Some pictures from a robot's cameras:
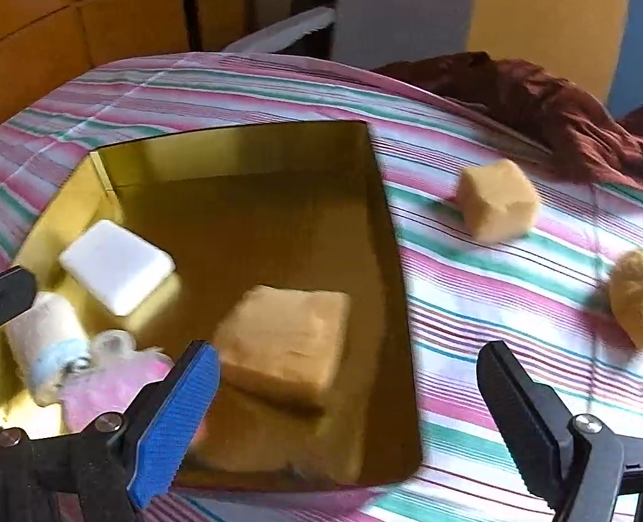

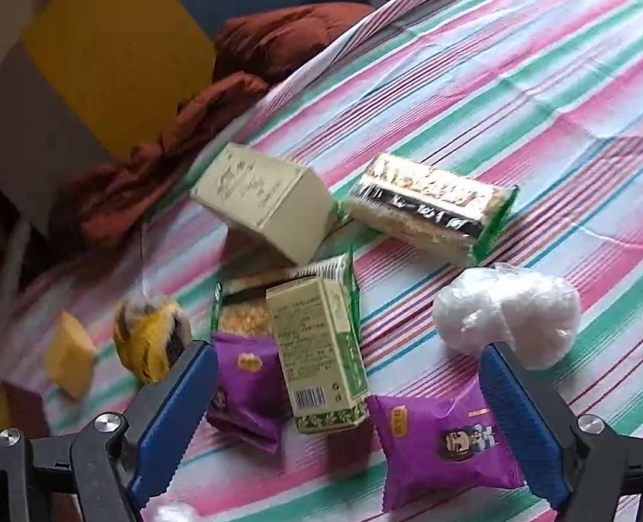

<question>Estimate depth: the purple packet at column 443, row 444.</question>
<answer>Seen from the camera, the purple packet at column 443, row 444 lies at a depth of 13.6 centimetres.</answer>
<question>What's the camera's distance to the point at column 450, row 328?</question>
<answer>The depth at the point at column 450, row 328 is 16.8 centimetres.</answer>
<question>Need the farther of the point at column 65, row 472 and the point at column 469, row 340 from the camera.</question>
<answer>Between the point at column 65, row 472 and the point at column 469, row 340, the object deeper in the scene is the point at column 469, row 340.</answer>
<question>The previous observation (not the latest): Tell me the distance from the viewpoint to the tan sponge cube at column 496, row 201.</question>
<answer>Looking through the camera, the tan sponge cube at column 496, row 201 is about 26.3 centimetres away.</answer>
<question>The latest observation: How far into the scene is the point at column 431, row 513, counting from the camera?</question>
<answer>Along the camera's viewing axis, the point at column 431, row 513 is 14.5 centimetres out.</answer>
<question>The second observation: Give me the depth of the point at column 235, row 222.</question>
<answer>The distance between the lens and the point at column 235, row 222 is 25.2 centimetres.</answer>
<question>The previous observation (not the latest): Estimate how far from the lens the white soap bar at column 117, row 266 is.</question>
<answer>The distance from the camera to the white soap bar at column 117, row 266 is 25.7 centimetres.</answer>
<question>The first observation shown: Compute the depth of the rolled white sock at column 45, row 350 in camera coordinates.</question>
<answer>The distance from the camera to the rolled white sock at column 45, row 350 is 18.5 centimetres.</answer>
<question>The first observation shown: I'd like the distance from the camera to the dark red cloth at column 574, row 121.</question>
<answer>The z-distance from the camera to the dark red cloth at column 574, row 121 is 31.1 centimetres.</answer>
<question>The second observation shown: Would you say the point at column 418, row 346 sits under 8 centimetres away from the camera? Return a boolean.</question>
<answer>False</answer>
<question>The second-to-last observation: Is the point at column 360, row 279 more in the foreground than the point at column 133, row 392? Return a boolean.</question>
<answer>False</answer>
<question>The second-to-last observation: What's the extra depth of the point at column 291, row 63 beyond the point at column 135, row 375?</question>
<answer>Subtracting the depth of the point at column 135, row 375 from that of the point at column 291, row 63 gives 37.6 centimetres.</answer>
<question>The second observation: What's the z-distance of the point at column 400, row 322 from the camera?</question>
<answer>The range from the camera to the point at column 400, row 322 is 20.5 centimetres.</answer>
